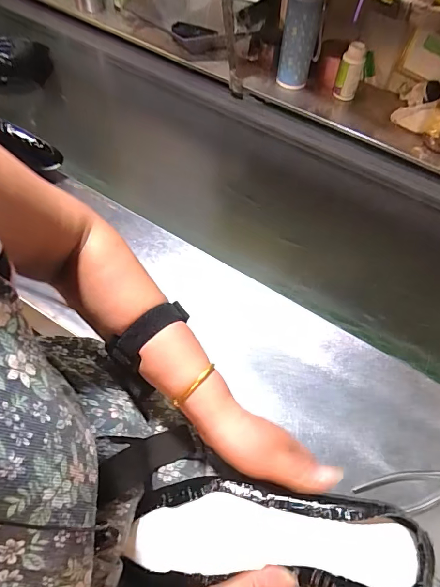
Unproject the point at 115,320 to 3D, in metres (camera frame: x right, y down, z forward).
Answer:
(-0.092, 0.026, 0.351)

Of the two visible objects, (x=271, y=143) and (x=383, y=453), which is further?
(x=271, y=143)

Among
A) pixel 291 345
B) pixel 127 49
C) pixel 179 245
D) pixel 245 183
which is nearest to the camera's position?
pixel 291 345

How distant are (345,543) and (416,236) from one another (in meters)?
0.608

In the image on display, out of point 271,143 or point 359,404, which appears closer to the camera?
point 359,404

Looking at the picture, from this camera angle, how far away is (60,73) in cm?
102.9

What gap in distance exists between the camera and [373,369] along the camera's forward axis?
520mm

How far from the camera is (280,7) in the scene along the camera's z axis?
40.25 inches

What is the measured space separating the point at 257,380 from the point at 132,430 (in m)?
0.203

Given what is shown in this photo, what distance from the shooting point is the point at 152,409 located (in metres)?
0.417

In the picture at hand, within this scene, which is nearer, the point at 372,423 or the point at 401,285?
the point at 372,423

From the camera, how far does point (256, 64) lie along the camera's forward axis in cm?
101.7

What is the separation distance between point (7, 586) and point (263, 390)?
367mm

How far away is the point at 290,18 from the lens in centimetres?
85.7

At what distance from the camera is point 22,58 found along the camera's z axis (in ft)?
2.982

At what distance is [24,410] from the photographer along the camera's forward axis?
0.200m

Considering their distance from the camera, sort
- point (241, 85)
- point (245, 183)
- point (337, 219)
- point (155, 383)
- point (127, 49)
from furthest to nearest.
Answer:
1. point (127, 49)
2. point (241, 85)
3. point (245, 183)
4. point (337, 219)
5. point (155, 383)

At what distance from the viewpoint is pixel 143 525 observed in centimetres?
33.8

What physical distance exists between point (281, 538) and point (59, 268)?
302mm

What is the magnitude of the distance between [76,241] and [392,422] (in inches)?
16.97

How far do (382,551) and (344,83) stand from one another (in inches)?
37.77

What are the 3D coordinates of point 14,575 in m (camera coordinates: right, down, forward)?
(-0.105, 0.146, 0.193)

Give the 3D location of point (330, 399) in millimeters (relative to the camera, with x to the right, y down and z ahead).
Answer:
(150, 145, 502)
